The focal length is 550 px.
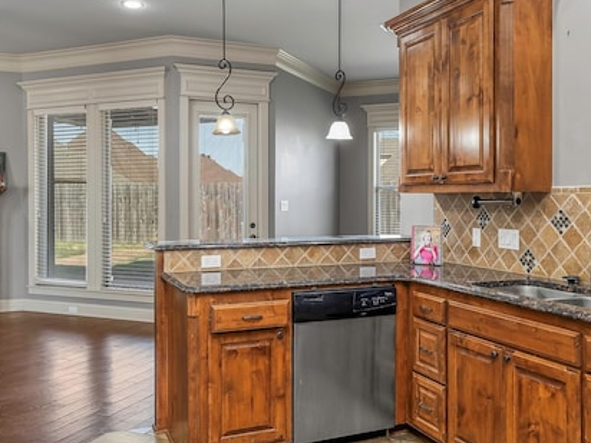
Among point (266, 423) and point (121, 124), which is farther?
point (121, 124)

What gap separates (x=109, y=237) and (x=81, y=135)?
1271 millimetres

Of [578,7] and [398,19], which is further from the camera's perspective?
[398,19]

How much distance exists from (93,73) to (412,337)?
5.02 metres

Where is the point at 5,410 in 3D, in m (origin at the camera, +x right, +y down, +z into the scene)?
(-1.86, 1.21, 3.59)

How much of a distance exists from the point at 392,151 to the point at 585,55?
17.2 ft

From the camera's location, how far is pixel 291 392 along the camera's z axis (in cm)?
290

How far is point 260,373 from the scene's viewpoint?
2.83 m

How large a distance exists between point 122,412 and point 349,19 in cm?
398

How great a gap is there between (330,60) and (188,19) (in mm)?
2117

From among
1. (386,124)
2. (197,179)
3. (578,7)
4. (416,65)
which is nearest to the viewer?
(578,7)

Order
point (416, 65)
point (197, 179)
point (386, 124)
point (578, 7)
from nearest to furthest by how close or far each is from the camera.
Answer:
point (578, 7) < point (416, 65) < point (197, 179) < point (386, 124)

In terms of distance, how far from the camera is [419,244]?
143 inches

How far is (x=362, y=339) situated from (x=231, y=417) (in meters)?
0.79

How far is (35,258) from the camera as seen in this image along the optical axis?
672cm

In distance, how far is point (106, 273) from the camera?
6414 mm

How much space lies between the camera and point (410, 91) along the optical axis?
3478mm

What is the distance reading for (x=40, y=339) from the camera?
214 inches

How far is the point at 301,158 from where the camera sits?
7051mm

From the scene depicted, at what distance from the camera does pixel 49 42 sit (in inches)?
241

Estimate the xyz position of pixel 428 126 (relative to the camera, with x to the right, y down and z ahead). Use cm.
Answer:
(81, -58, 334)

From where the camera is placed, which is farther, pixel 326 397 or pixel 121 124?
pixel 121 124

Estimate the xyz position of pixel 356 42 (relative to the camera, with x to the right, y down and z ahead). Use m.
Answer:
(0.68, -1.99, 6.08)
